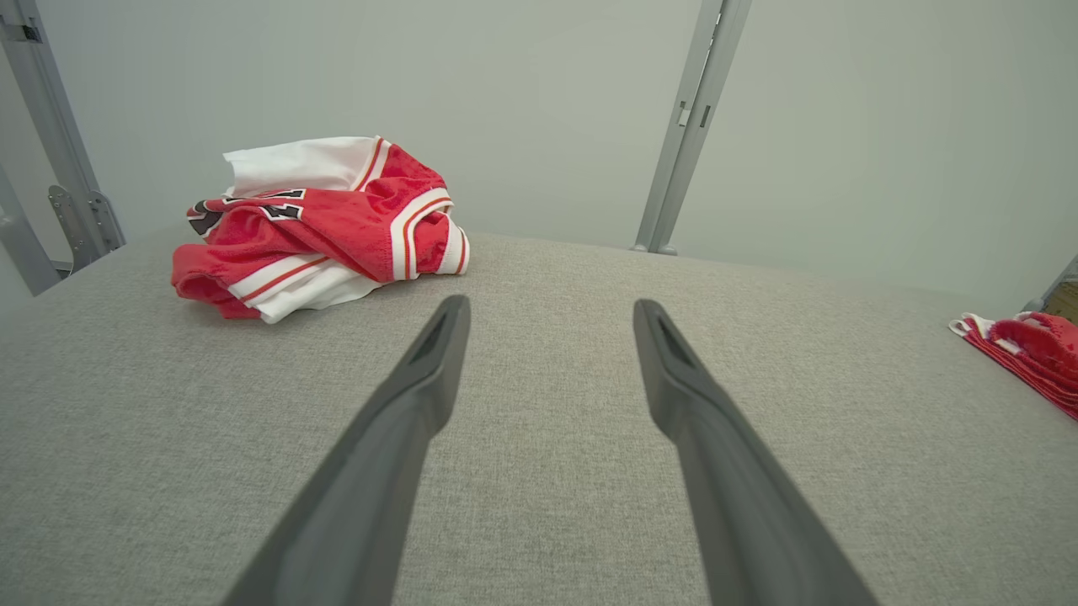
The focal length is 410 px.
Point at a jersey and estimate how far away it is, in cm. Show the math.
Pixel: (328, 227)
Edge pixels: (172, 258), (446, 187)
Apparent size = √((446 − 172)² + (258 − 187)²) = 283 px
Physical size ≈ 19.6 cm
Distance from the camera = focal length × physical size / apparent size = 410 × 19.6 / 283 = 28.4 cm
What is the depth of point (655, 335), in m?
0.10
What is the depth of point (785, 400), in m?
0.27
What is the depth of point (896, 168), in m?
0.68
